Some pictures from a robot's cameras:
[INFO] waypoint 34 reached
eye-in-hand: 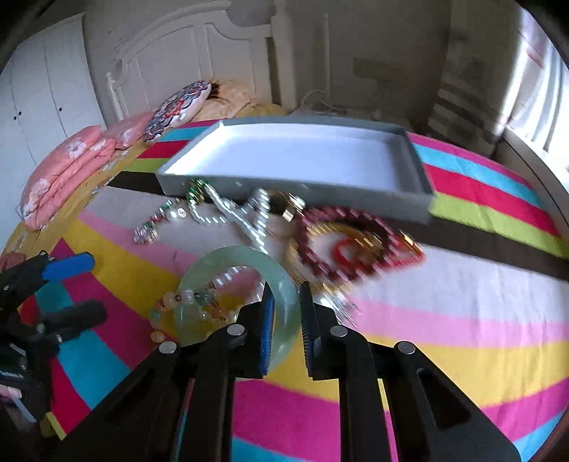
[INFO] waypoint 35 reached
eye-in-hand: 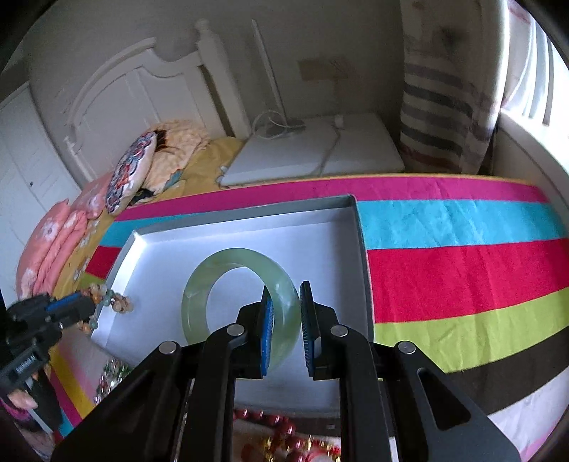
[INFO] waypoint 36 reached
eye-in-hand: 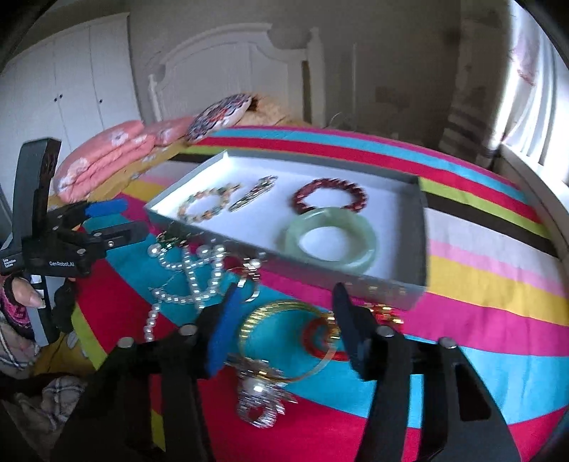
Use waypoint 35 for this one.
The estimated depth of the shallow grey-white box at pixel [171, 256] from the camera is 241 millimetres.
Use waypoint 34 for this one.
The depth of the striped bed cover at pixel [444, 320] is 117 millimetres.
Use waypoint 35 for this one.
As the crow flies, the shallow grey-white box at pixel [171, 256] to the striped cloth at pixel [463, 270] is 309 millimetres.
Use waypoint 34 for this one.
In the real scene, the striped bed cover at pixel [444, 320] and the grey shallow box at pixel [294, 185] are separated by 159 millimetres, point to point.
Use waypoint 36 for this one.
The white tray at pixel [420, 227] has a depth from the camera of 176 millimetres.
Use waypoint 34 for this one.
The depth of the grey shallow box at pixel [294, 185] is 180 millimetres.
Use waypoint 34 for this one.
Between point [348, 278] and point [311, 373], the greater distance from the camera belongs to point [348, 278].
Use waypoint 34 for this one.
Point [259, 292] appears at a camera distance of 146 millimetres.
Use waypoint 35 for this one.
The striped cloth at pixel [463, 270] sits 143 millimetres from the camera.
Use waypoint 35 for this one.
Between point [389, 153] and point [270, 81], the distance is 508 millimetres.
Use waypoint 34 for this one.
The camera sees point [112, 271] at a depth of 170 millimetres.
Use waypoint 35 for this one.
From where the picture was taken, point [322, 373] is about 62 millimetres away.
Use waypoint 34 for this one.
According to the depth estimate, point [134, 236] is 189 millimetres from the camera.
